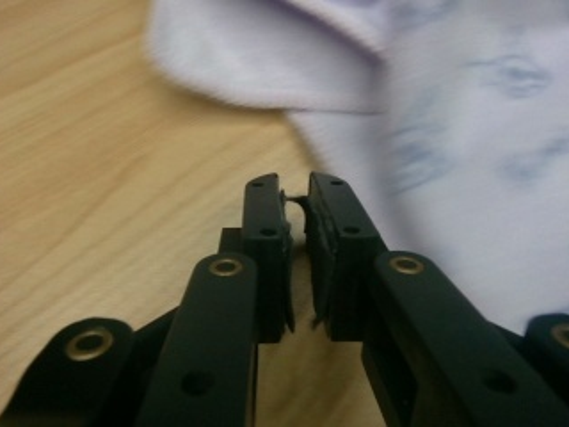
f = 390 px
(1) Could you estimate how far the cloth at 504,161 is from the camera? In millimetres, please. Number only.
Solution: 106
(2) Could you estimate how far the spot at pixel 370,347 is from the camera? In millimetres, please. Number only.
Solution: 77
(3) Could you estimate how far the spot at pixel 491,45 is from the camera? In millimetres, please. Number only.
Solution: 117
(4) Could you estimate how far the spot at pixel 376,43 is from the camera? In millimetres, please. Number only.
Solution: 122
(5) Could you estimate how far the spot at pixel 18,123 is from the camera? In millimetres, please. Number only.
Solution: 132
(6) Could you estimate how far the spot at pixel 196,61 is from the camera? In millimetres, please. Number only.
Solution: 134
